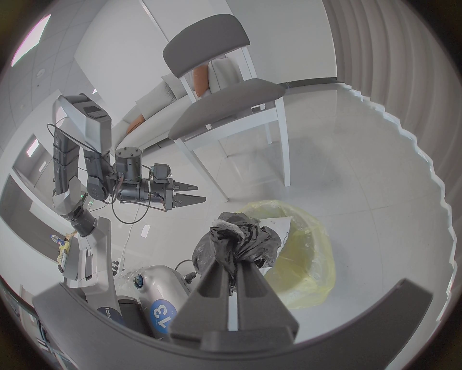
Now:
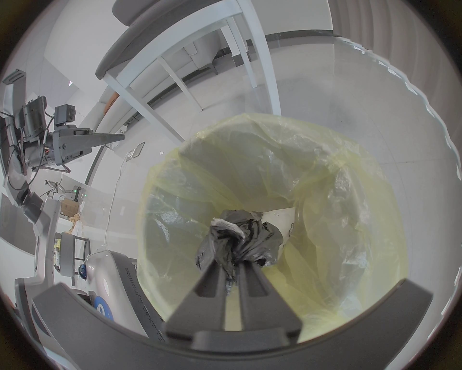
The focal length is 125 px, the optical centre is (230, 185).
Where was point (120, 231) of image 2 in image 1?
[144, 249]
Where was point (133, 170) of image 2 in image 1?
hidden
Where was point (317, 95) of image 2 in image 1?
[317, 157]
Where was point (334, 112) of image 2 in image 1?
[328, 172]
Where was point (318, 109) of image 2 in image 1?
[317, 169]
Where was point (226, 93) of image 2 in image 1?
[247, 145]
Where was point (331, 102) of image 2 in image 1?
[327, 163]
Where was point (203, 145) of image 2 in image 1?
[254, 211]
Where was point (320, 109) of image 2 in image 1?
[318, 170]
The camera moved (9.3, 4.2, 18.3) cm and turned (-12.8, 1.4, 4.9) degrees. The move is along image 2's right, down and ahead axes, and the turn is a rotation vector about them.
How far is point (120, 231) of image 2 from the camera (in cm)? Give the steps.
Same point in image 1: (144, 249)
Lens distortion: too large to triangulate
Estimated depth ≈ 57.2 cm
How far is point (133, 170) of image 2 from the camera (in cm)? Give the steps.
Same point in image 1: hidden, so can't triangulate
Estimated depth ≈ 75.9 cm
